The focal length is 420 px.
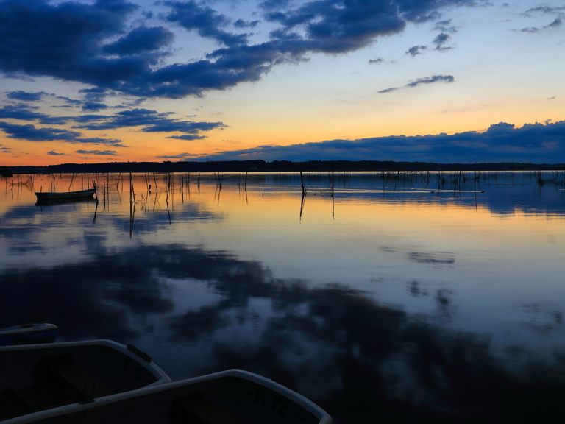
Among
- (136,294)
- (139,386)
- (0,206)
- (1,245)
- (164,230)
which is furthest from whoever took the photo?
(0,206)

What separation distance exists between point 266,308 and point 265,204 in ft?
65.3

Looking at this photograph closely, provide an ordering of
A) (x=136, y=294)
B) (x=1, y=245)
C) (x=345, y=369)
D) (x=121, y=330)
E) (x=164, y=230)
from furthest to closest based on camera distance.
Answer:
(x=164, y=230) → (x=1, y=245) → (x=136, y=294) → (x=121, y=330) → (x=345, y=369)

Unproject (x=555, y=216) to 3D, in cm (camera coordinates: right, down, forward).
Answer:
(1226, 19, 1945)

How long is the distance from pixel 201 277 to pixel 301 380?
15.1ft

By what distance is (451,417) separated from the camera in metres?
3.92

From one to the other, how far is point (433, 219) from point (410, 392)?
14979mm

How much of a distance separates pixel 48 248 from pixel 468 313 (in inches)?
426

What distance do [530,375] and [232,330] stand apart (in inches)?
140

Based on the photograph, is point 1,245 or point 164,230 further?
point 164,230

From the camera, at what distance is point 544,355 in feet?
16.9

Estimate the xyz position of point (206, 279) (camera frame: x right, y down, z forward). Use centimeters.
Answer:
(-156, 137, 848)

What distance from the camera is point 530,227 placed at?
15.9 metres

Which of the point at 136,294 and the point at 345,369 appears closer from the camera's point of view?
the point at 345,369

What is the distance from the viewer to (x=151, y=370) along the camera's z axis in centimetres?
351

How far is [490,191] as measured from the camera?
131 ft

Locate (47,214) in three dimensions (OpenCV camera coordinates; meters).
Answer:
(-11.66, 0.13, 20.32)

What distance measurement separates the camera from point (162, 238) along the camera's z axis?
44.0 ft

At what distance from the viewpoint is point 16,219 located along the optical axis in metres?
18.0

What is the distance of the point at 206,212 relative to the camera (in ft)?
71.4

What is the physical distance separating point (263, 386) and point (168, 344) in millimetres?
2488

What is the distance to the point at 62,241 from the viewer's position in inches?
508

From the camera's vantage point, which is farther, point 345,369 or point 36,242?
point 36,242
